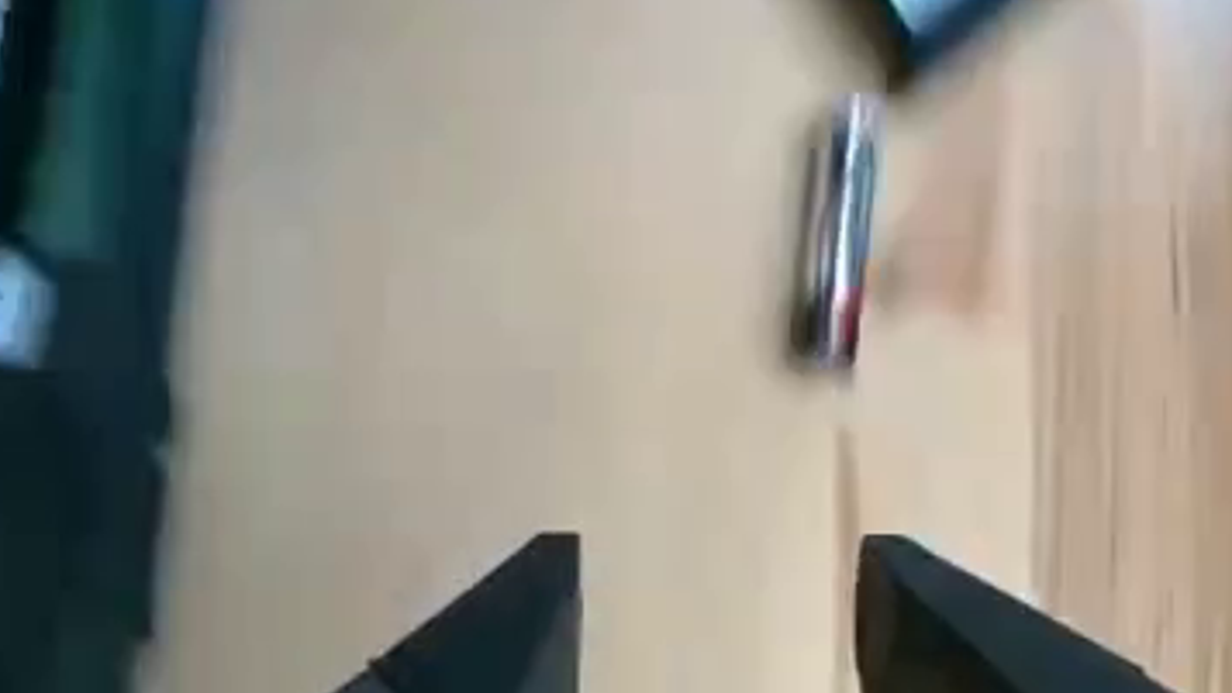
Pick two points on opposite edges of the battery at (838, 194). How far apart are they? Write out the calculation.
Real size ≈ 4.6 cm
Opposite edges: (821, 370), (848, 99)
Apparent size = √((848 - 821)² + (370 - 99)²) = 272 px
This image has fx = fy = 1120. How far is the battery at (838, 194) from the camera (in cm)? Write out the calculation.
Depth = focal length · real size / apparent size = 1120 · 4.6 / 272 = 18.9 cm
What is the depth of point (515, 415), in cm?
16.0
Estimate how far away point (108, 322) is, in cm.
12.6
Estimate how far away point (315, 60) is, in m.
0.151
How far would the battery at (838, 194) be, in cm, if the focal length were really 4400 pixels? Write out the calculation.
Depth = focal length · real size / apparent size = 4400 · 4.6 / 272 = 74.4 cm
